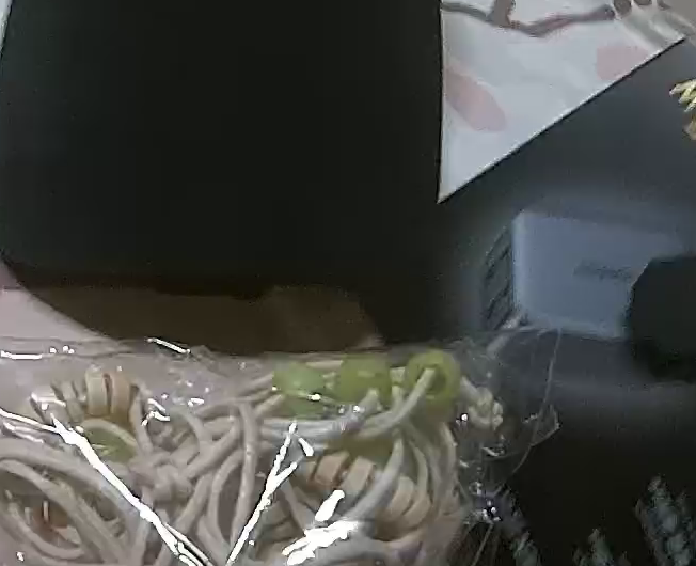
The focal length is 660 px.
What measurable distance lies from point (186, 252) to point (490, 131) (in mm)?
160

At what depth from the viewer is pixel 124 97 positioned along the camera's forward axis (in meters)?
0.172

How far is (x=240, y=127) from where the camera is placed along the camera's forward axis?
17.3 cm

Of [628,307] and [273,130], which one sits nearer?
[628,307]

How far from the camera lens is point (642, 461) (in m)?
0.114

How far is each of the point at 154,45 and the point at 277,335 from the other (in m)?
0.091

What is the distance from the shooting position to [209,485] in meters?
0.085

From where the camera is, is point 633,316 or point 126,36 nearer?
point 633,316

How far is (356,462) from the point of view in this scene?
0.094 m

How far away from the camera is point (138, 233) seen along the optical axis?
0.535 ft

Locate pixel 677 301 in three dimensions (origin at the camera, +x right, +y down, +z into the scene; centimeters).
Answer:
(6.1, 0.1, 11.1)

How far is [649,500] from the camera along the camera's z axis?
0.111 meters

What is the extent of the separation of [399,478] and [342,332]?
0.099 m

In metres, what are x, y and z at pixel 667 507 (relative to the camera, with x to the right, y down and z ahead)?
(0.063, 0.039, 0.109)

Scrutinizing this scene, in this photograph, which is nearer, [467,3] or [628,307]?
[628,307]

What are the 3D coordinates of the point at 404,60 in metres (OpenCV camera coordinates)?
(0.020, -0.073, 0.204)

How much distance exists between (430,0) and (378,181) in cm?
8.4

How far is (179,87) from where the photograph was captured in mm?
172

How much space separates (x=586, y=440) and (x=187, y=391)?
0.251ft

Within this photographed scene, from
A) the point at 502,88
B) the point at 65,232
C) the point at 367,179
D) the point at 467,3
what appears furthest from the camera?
the point at 467,3

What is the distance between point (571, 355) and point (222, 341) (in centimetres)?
9.8

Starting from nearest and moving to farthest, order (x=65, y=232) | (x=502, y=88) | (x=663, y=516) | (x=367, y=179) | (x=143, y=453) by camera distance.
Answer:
(x=143, y=453)
(x=663, y=516)
(x=65, y=232)
(x=367, y=179)
(x=502, y=88)

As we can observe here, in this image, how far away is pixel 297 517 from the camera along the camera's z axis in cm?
8.6
